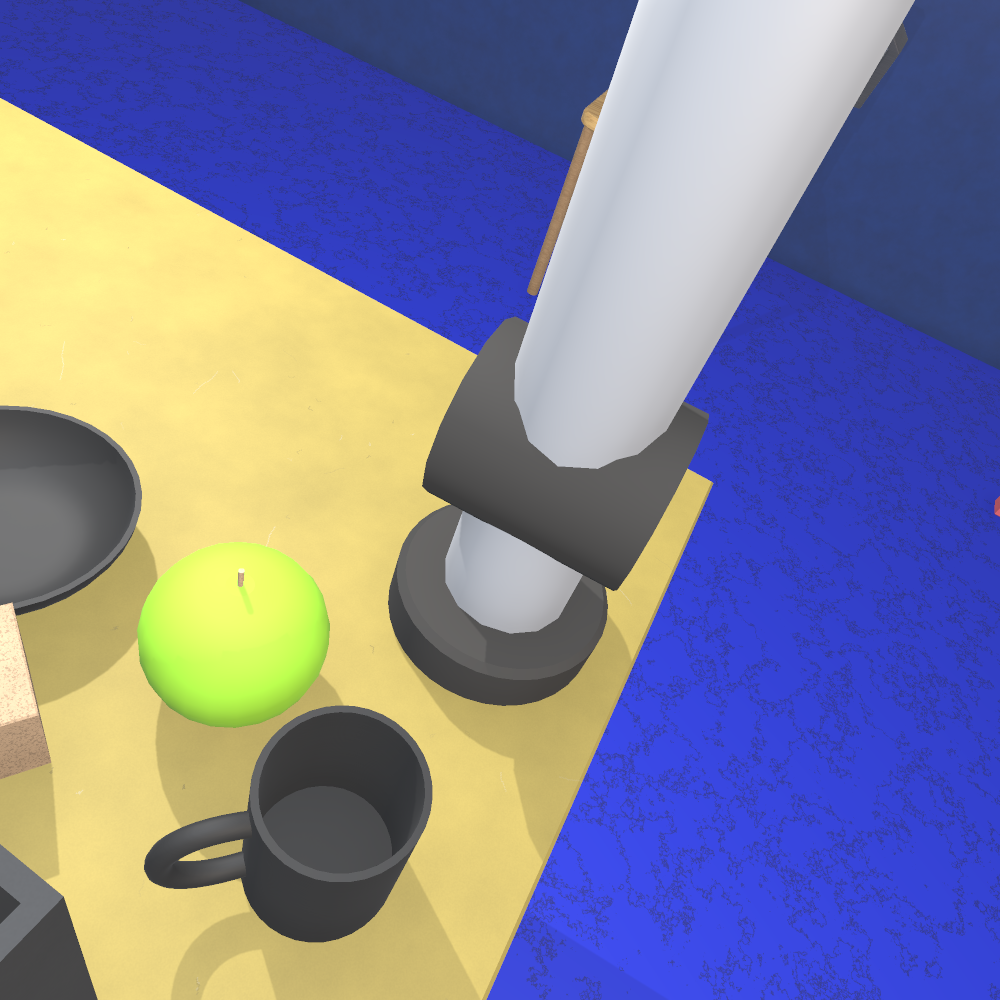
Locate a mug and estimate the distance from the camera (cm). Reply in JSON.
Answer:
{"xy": [322, 818], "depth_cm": 38.1}

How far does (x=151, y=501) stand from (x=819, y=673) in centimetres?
137.6

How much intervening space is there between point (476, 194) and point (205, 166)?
72.2 cm

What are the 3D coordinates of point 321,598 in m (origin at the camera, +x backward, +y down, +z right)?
(-0.394, 0.046, -0.083)

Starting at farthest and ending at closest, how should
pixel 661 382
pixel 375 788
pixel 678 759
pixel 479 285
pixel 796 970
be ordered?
pixel 479 285, pixel 678 759, pixel 796 970, pixel 375 788, pixel 661 382

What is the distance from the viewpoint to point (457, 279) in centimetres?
208.6

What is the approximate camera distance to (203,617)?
1.156 feet

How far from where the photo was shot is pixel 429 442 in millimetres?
563

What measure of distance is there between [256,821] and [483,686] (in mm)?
150

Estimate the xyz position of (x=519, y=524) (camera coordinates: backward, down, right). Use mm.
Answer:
(-367, 11, 8)

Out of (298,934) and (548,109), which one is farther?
(548,109)

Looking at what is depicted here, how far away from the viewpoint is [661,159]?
24.6cm

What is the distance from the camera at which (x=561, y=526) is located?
355 millimetres

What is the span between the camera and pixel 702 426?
357mm

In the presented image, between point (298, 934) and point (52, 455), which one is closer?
point (298, 934)

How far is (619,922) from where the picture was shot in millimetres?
1166

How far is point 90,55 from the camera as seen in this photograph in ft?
7.619

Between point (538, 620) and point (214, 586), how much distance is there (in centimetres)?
16.1
